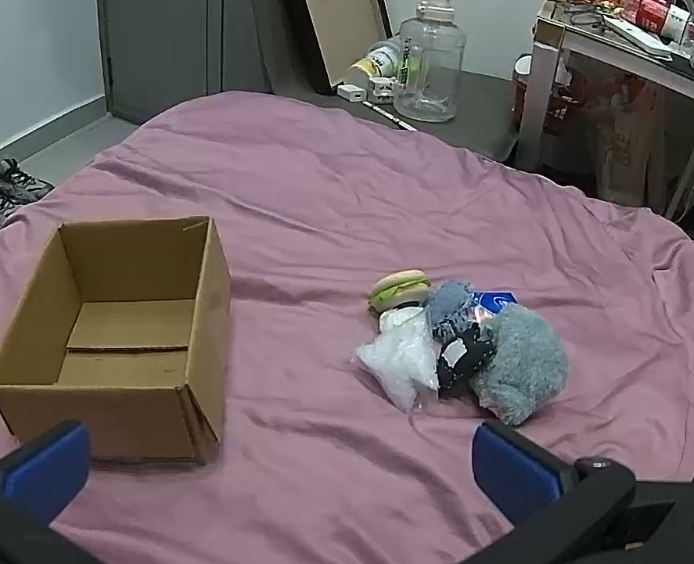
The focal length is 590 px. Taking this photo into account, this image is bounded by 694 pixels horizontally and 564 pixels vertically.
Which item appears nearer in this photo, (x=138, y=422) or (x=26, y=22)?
(x=138, y=422)

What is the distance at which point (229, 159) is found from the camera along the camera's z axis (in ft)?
2.46

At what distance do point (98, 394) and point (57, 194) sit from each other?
0.42 metres

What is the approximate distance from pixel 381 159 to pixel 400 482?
1.591ft

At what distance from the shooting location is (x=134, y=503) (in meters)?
0.37

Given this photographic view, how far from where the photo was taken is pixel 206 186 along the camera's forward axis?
2.256 ft

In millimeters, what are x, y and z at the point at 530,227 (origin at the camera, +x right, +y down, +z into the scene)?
(223, -66, 683)

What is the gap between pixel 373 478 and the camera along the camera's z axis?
1.340ft

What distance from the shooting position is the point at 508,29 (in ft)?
3.77

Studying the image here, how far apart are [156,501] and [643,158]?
1.01 metres

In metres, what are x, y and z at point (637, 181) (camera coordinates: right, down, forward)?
(0.563, -0.192, 1.014)

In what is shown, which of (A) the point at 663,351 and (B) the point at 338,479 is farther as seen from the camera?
(A) the point at 663,351

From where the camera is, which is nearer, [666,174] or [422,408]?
[422,408]

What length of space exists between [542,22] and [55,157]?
144.7cm

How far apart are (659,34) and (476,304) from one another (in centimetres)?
63.2

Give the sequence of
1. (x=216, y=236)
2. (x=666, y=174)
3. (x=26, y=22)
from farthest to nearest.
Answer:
(x=26, y=22) > (x=666, y=174) > (x=216, y=236)

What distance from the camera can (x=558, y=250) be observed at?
65.7 centimetres

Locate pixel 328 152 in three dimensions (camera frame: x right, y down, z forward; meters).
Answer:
(-0.024, -0.175, 0.778)

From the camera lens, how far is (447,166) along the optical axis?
2.549ft

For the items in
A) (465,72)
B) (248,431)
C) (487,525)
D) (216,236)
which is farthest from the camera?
(465,72)

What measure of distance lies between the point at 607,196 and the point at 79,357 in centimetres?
97.4

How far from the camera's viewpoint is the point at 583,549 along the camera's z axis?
0.07m

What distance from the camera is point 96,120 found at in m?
1.77
